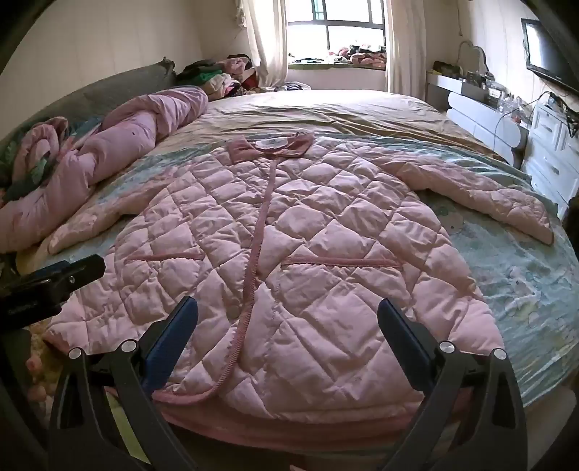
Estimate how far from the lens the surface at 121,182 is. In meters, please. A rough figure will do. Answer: About 0.63 m from the camera.
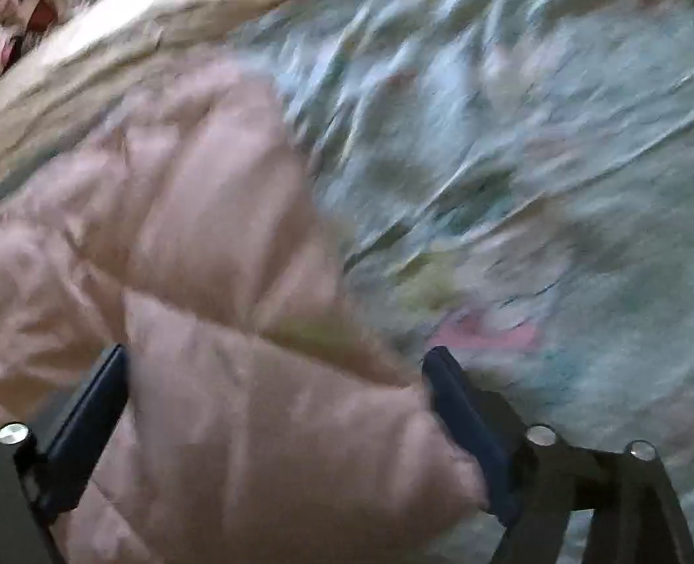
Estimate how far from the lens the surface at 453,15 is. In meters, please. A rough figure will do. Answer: About 0.32 m from the camera.
